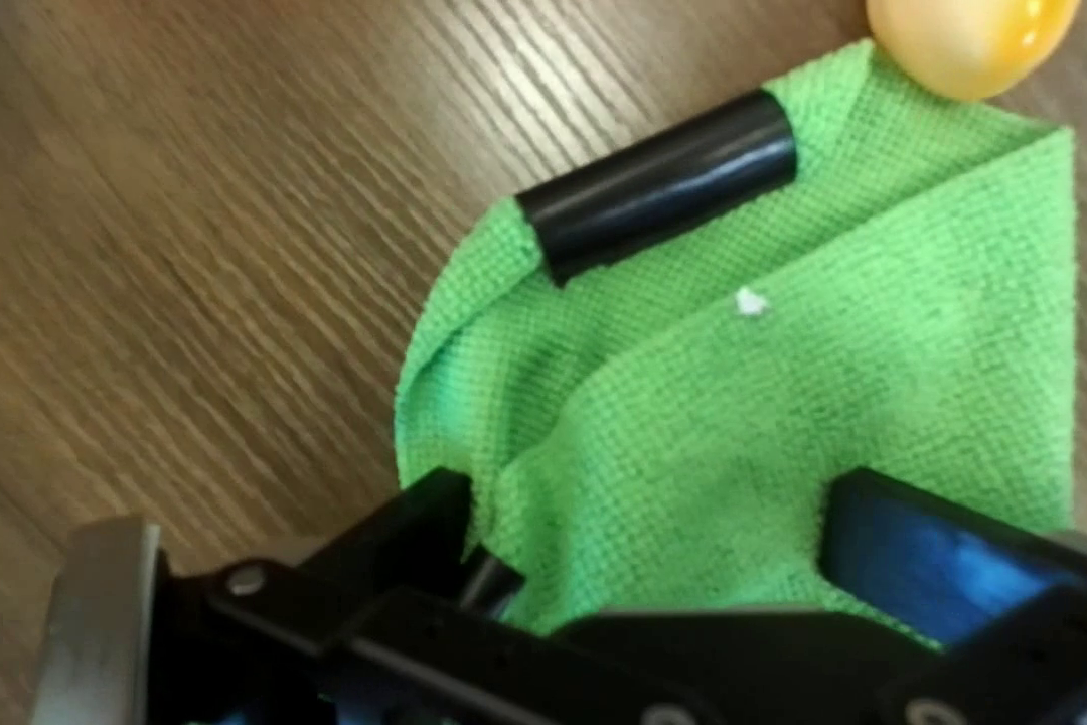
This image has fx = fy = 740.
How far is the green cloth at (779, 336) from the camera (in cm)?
13.8
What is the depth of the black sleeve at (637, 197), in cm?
14.0
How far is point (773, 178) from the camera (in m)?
0.142
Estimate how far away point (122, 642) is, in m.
0.082
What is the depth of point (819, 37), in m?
0.154
